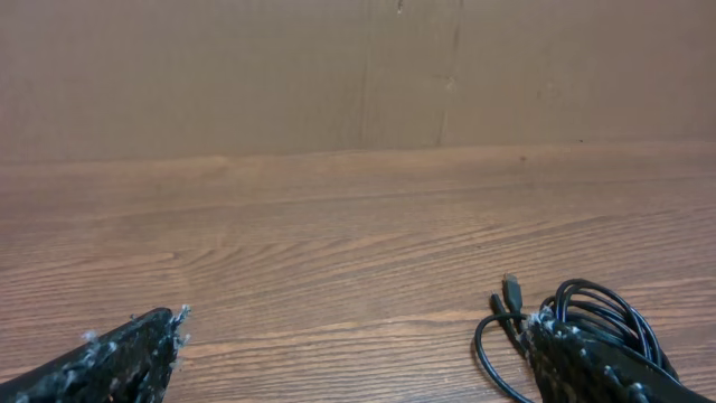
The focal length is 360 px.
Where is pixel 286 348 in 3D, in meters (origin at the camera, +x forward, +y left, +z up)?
(0.283, 0.056, -0.114)

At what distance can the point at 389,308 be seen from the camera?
1.061ft

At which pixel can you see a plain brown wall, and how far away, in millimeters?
[224, 67], 527 millimeters

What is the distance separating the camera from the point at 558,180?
558 millimetres

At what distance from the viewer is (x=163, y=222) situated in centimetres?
42.4

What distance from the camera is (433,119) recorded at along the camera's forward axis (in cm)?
63.5

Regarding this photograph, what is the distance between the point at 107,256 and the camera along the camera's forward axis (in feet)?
1.205

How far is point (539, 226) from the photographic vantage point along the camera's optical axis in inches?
17.60

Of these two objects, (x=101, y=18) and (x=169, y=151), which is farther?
(x=169, y=151)

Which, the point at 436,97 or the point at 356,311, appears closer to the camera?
the point at 356,311

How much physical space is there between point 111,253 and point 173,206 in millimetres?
97

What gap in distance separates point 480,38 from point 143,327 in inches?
24.77

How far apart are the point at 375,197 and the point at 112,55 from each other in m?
0.409

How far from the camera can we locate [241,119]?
22.34 inches

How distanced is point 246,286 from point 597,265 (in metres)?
0.363

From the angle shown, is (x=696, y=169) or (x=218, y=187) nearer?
(x=218, y=187)

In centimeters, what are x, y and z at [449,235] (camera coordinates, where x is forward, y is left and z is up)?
(42.3, -10.5, -3.9)

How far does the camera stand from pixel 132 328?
7.8 centimetres
